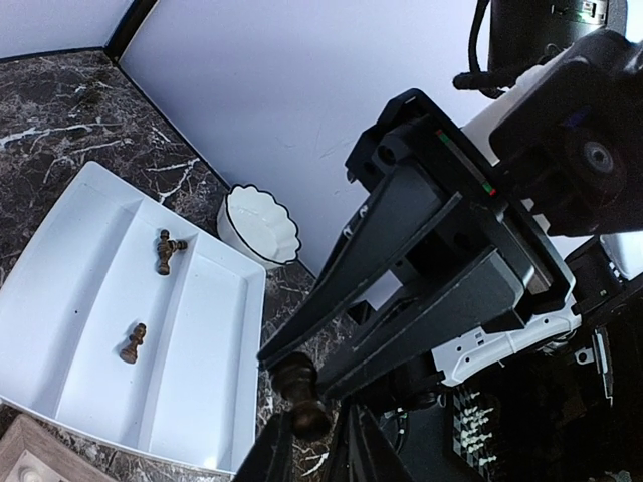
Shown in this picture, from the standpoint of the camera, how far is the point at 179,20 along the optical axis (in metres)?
0.51

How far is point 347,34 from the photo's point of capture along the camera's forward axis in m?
0.47

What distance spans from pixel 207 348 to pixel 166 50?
53.6 cm

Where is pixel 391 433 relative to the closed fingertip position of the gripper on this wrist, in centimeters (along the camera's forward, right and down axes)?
(39.7, 12.5, 25.4)

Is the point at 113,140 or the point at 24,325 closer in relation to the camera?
the point at 24,325

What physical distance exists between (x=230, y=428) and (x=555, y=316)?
15.18 inches

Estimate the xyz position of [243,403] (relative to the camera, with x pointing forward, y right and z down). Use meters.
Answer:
(0.340, -0.074, 0.173)

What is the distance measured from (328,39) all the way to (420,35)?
144 mm

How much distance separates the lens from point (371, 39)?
464mm

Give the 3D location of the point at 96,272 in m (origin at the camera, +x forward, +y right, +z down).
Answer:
(0.304, -0.220, 0.031)

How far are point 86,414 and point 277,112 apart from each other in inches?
20.03

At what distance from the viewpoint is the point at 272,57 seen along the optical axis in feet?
1.68

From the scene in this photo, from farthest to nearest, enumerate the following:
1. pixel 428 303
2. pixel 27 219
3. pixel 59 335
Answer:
pixel 27 219 > pixel 59 335 > pixel 428 303

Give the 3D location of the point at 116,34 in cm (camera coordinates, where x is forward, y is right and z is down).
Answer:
(51.1, -38.3, -40.5)

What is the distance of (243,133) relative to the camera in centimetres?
58.3

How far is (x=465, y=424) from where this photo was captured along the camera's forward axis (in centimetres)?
65.6

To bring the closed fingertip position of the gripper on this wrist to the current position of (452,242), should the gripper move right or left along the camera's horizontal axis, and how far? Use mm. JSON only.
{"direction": "right", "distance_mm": 46}

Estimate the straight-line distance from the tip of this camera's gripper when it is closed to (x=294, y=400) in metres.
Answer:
0.01

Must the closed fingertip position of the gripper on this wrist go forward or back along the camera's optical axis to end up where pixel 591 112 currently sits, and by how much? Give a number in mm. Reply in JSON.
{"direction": "back", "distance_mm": 48}

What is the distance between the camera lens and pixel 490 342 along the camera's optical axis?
14.59 inches

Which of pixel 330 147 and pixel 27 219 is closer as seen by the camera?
pixel 27 219

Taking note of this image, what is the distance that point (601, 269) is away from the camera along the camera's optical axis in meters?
0.31

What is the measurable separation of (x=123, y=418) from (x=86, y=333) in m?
0.08

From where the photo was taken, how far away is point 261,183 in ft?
2.03

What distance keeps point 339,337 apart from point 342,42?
18.69 inches

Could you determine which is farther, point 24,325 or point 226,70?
point 226,70

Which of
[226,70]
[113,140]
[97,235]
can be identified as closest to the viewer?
[97,235]
